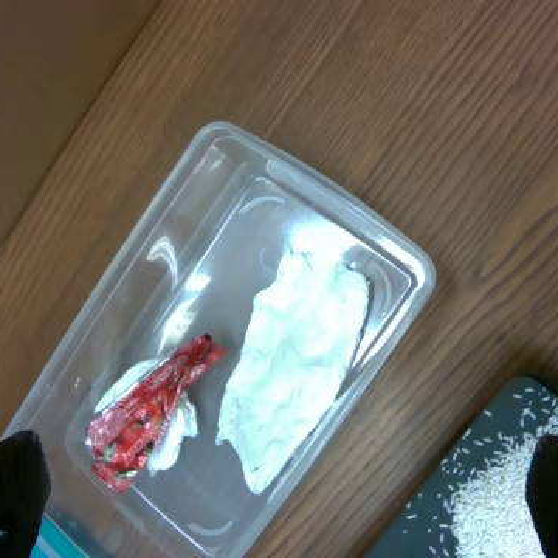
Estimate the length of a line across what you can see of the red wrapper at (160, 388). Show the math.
Real span ≈ 13.3 cm
Edges: (95, 473), (200, 337)
Apparent span = sqrt((200 - 95)^2 + (473 - 337)^2) = 172 px
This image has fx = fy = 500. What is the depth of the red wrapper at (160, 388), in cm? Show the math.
Distance = focal length * real span / apparent span = 500 * 13.3 / 172 = 38.7 cm
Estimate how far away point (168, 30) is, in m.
0.467
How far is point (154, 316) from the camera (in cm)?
45.2
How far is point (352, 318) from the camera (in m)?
0.391
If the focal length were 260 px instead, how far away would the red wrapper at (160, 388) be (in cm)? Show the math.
Distance = focal length * real span / apparent span = 260 * 13.3 / 172 = 20.1 cm
